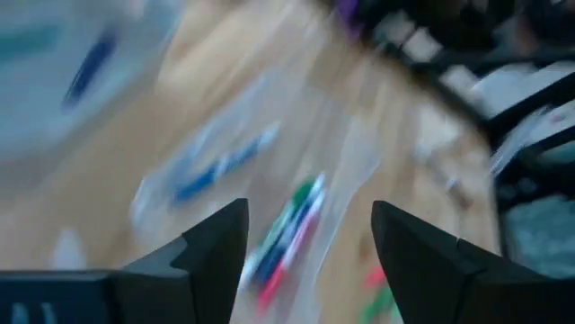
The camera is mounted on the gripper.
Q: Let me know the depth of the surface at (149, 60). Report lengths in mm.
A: ~305 millimetres
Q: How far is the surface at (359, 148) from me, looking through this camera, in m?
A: ~0.41 metres
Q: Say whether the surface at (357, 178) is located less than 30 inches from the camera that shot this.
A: yes
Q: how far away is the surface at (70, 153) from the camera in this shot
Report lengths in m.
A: ~0.23 metres
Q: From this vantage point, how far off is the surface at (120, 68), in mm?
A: ~282 millimetres
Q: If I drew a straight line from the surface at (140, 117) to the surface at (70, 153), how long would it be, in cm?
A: ~7 centimetres
